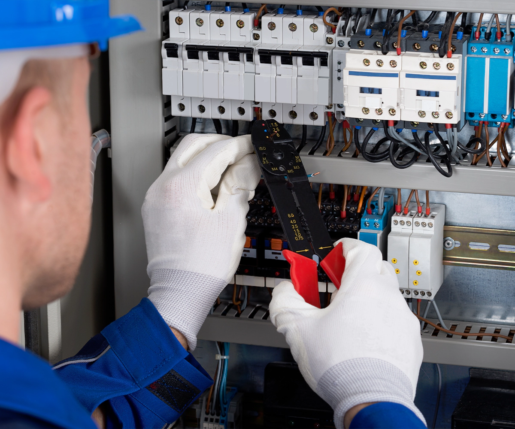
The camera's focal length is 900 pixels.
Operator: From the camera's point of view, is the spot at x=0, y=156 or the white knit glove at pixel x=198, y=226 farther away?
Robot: white knit glove at pixel x=198, y=226
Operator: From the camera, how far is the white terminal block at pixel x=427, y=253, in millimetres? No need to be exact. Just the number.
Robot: 845
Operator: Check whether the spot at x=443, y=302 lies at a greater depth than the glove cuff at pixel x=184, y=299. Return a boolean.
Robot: true
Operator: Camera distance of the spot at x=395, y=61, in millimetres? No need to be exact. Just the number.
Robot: 785
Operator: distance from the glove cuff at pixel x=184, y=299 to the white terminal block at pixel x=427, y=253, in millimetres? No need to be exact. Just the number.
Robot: 236
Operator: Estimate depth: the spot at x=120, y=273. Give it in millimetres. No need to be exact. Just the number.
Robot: 907
